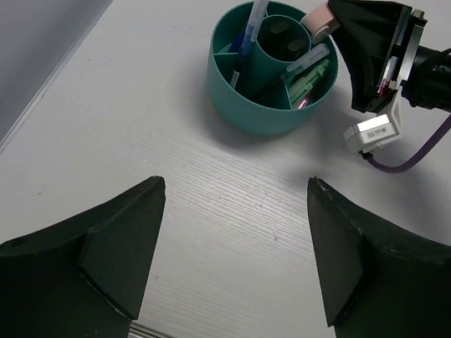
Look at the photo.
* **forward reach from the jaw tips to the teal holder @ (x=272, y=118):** 6.9 in
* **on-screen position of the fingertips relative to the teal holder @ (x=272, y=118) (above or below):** below
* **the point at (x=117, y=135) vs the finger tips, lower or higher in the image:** higher
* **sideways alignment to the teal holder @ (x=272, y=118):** 1.3 in right
